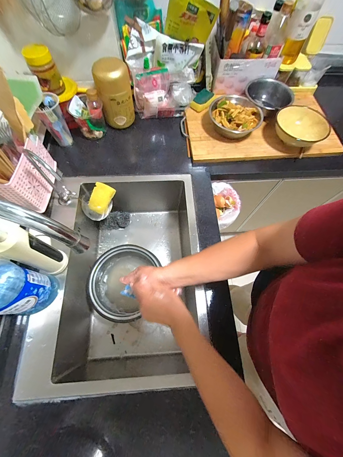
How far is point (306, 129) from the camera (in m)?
0.663
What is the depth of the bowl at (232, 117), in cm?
71.3
